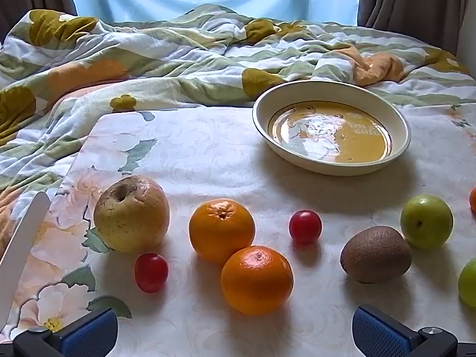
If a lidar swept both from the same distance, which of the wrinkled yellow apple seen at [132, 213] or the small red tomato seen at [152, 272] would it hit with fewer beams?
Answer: the small red tomato
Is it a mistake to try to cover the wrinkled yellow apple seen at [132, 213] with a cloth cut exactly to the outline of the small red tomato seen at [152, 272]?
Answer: yes
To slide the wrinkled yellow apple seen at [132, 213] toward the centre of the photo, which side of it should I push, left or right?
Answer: left
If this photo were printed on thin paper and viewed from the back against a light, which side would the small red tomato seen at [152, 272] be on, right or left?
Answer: right
